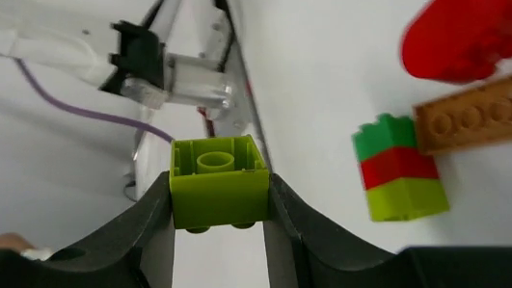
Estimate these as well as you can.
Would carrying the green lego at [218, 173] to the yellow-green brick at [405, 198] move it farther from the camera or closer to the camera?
farther
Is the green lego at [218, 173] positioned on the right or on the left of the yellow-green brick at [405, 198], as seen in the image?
left
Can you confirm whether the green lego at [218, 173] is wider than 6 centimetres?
no
